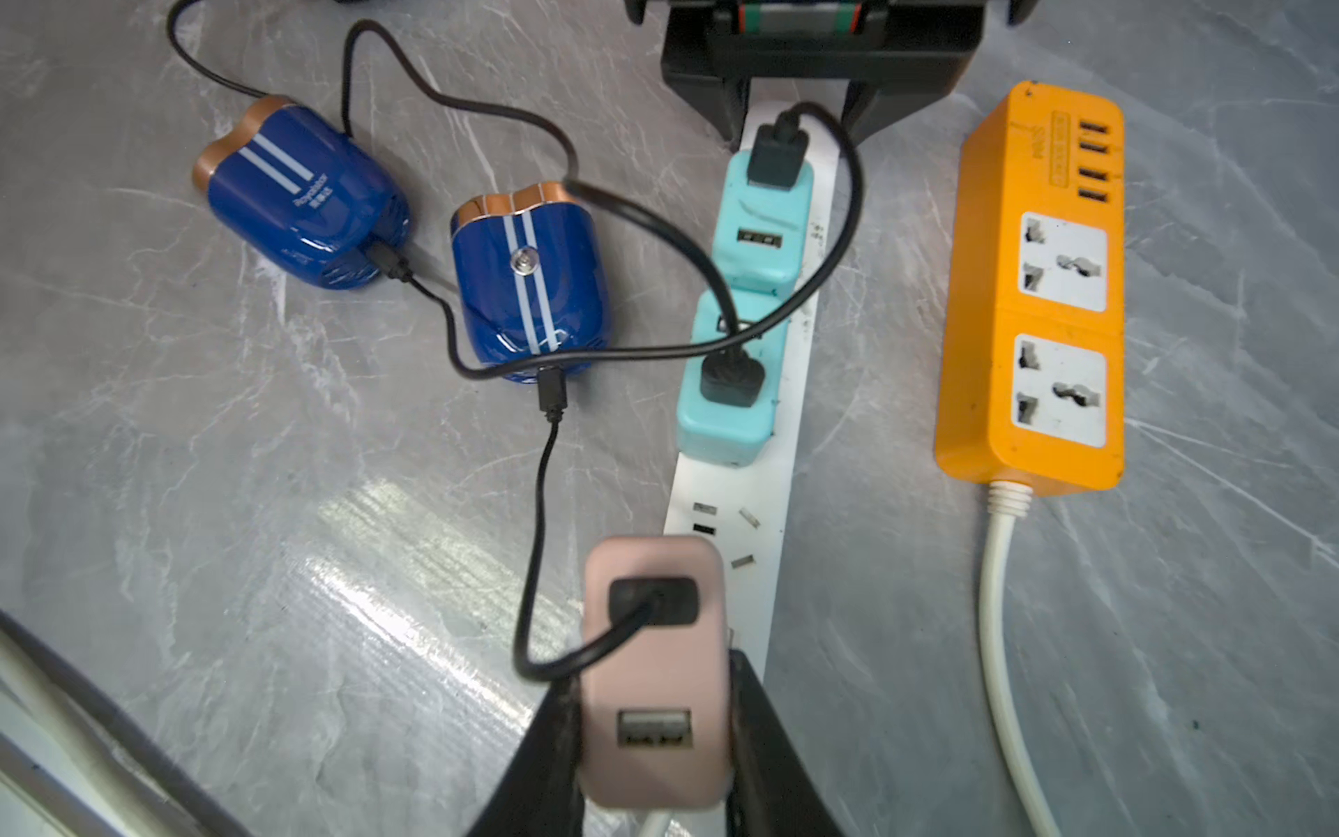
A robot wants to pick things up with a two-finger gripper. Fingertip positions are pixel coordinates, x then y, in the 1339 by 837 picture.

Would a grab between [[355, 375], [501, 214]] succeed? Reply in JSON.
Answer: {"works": false, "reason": "slips"}

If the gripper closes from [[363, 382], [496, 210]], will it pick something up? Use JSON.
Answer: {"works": false, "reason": "off_balance"}

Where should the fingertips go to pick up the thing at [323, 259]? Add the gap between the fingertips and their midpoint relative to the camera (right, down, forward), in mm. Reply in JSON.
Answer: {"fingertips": [[278, 303], [407, 163]], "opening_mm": 77, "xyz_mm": [-131, -71, 199]}

